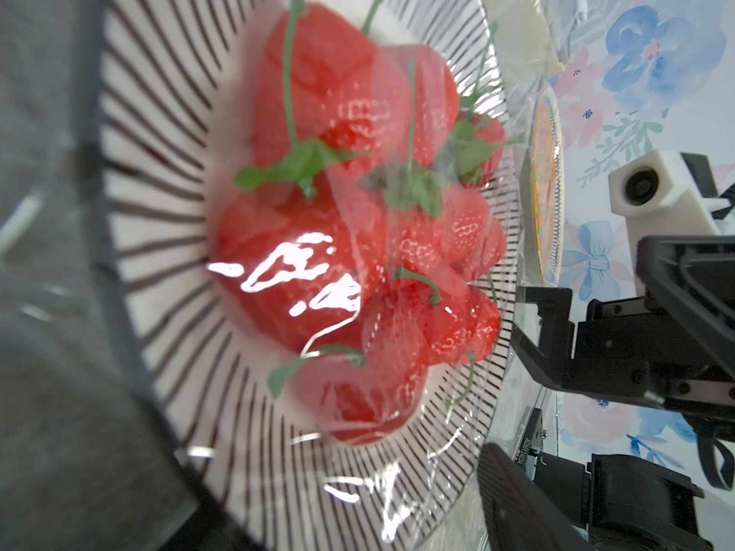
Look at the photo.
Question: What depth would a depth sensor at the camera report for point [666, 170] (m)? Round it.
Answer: 0.17m

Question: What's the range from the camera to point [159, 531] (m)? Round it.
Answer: 0.08m

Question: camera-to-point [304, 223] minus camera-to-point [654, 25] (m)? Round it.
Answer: -0.38m

